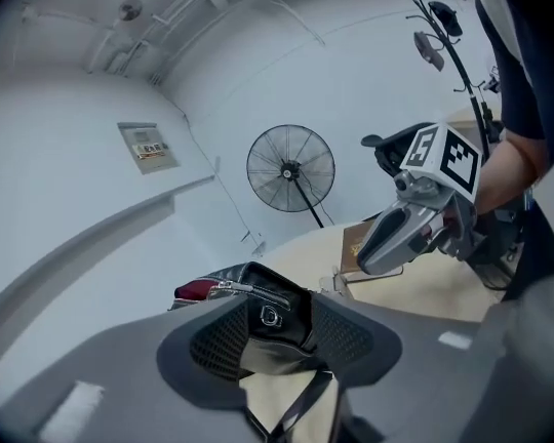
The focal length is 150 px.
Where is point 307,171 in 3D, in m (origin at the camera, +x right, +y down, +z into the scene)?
(0.260, -0.430, 1.282)

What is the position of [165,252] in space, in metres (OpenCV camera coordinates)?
(-0.802, 0.225, 0.964)

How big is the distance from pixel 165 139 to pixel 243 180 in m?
0.888

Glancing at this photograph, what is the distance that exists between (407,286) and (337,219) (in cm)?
138.7

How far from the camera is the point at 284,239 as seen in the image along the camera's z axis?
1803mm

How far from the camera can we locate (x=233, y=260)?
1462mm

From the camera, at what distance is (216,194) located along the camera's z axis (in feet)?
5.148

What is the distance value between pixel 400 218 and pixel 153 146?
5.393 ft

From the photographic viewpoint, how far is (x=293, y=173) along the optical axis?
129.5cm

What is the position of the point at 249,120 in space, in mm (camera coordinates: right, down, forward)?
(-278, -1031, 1402)

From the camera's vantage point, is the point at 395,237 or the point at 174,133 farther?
the point at 174,133

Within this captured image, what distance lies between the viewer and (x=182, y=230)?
3.767 ft

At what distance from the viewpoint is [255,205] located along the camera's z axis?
1.697 m

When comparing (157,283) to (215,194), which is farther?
(215,194)

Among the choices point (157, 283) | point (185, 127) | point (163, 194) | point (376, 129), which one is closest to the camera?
point (157, 283)

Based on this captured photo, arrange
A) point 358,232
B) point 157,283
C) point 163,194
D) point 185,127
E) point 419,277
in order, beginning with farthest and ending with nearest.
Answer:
point 185,127 → point 163,194 → point 157,283 → point 358,232 → point 419,277

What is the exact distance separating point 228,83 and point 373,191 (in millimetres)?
1909

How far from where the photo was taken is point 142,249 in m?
0.820

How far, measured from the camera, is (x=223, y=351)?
0.060 m

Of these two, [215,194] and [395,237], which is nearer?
[395,237]

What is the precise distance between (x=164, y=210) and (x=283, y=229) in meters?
1.197

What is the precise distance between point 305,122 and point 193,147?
119.3cm

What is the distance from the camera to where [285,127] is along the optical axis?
1.097 meters
